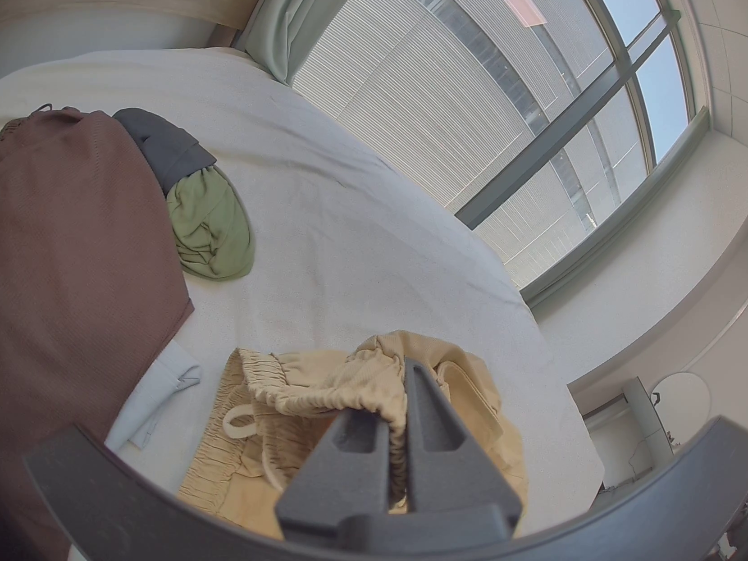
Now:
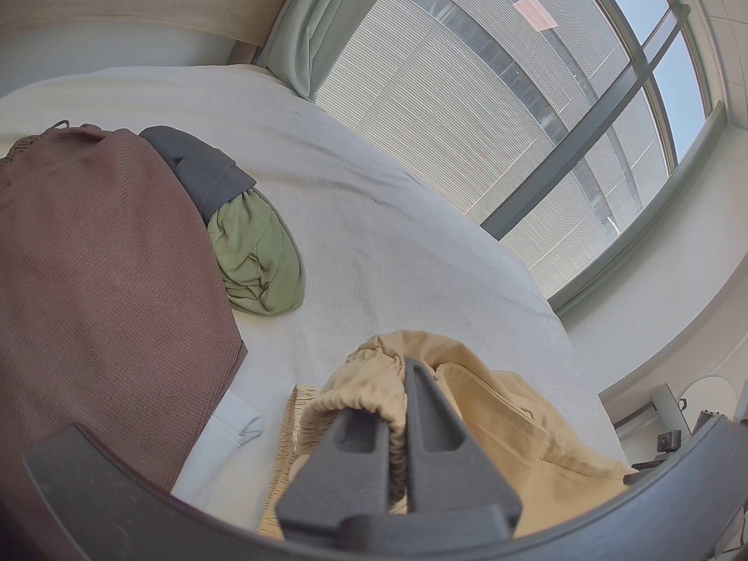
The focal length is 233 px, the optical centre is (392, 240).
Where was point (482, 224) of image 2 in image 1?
[456, 213]
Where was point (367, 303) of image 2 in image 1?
[316, 275]
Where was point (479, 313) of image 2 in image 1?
[438, 295]
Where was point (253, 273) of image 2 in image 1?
[204, 240]
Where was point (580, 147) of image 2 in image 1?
[557, 140]
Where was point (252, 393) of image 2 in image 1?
[195, 345]
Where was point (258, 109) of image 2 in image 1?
[230, 92]
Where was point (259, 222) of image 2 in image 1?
[214, 195]
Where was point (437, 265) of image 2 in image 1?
[397, 247]
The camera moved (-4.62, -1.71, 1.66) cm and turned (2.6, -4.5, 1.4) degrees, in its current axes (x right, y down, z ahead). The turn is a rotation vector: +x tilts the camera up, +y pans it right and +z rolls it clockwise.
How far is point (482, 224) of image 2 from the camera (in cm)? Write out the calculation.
Match in image 1: (456, 213)
Lens distortion: small
Corrected for the turn = (456, 213) rotated by (-2.6, 4.5, -1.4) degrees = (475, 221)
Shift in x = 475 − 482 = -7 px, too small to triangulate
Depth ≈ 150.9 cm
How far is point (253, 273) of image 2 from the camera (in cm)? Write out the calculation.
Match in image 1: (204, 240)
Lens distortion: too large to triangulate
Depth ≈ 19.8 cm
